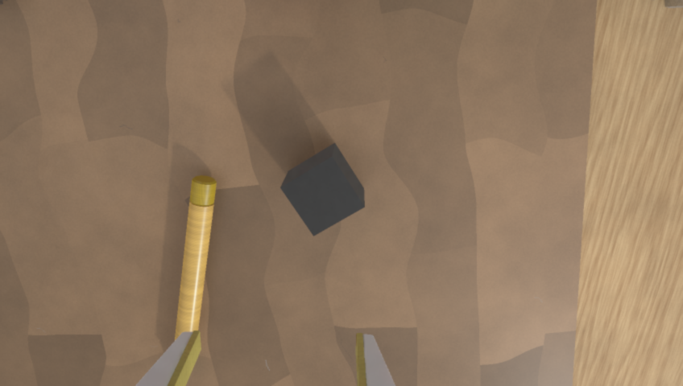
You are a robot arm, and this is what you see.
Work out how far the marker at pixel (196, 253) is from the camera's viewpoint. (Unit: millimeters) 277
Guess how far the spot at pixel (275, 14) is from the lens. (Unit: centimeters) 24.9
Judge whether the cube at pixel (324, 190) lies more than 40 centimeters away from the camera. no
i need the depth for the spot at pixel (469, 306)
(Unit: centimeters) 29.6
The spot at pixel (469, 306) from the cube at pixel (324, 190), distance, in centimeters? 12.0
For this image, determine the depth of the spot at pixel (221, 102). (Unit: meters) 0.263
